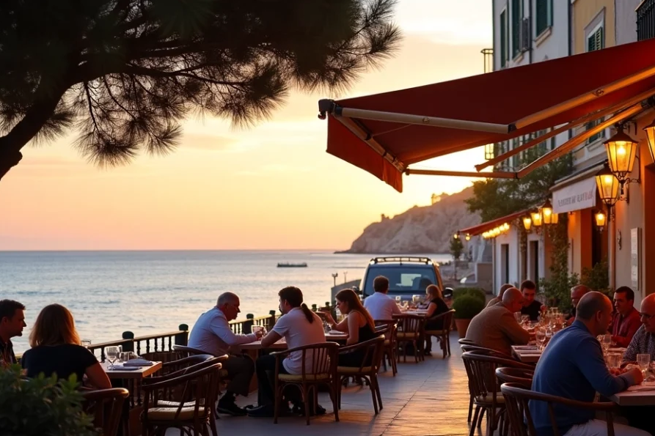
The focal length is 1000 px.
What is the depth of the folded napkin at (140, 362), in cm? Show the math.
Endpoints: (122, 364), (154, 362)
Real size ≈ 26.9 cm
Apparent size = √((154 - 122)² + (364 - 362)²) = 32 px
Distance from the camera = focal length · real size / apparent size = 1000 · 26.9 / 32 = 840.6 cm
